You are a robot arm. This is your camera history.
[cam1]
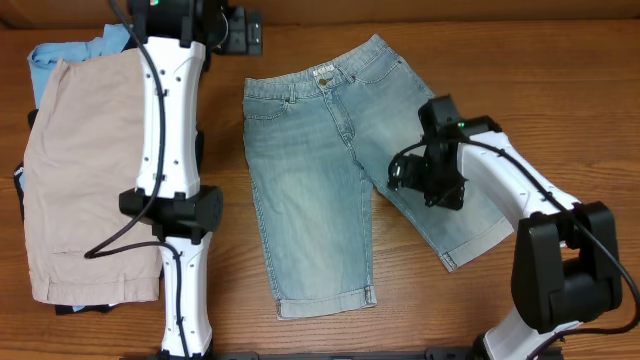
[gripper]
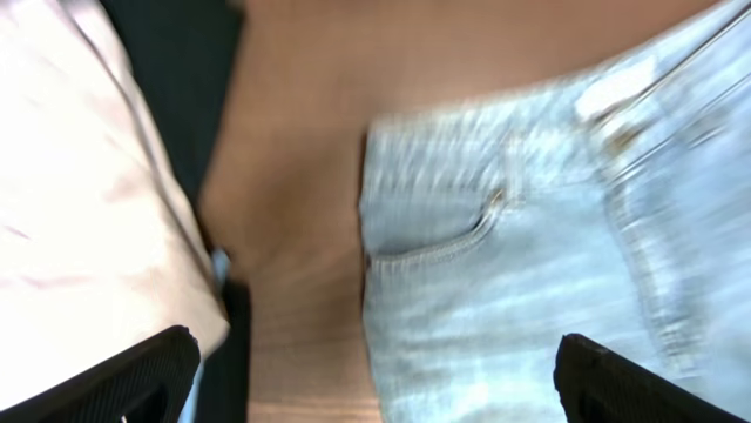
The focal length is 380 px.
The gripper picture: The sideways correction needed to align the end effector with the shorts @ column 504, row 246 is four inches right.
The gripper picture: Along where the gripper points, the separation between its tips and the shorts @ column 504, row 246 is seven inches.
